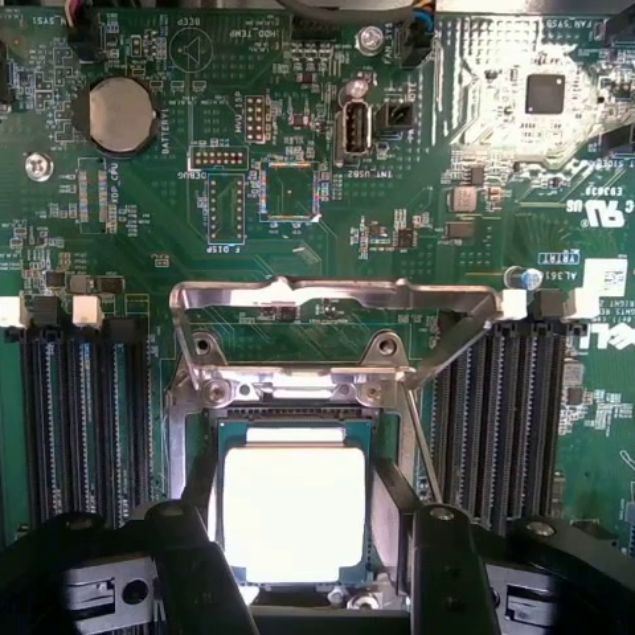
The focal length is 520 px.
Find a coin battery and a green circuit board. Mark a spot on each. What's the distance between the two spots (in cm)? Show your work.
Coin battery: at (119, 113), depth ≈ 14.3 cm
Green circuit board: at (225, 199), depth ≈ 15.1 cm
Gap in the image plane ≈ 3.6 cm
Depth gap = 15.1 − 14.3 = 0.8 cm
Total distance = √(gap in the image plane² + depth gap²) = √(3.6² + 0.8²) = 3.7 cm
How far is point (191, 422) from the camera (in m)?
0.156
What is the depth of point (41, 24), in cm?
14.4
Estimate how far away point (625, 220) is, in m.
0.153
